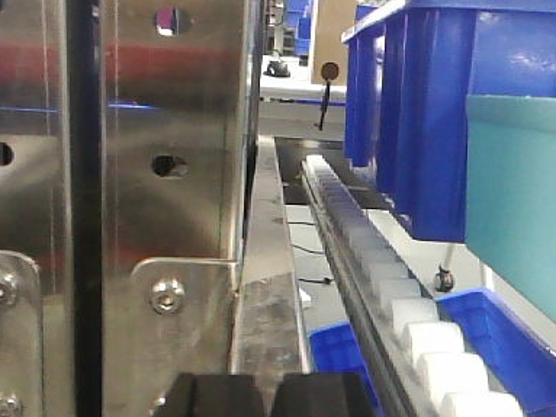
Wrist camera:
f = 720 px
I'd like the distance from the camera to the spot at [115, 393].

275 mm

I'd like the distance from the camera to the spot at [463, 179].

483 mm

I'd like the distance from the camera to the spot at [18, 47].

227 mm

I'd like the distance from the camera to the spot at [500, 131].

392 mm

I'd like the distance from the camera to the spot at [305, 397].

102 mm

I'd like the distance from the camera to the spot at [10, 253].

248 mm

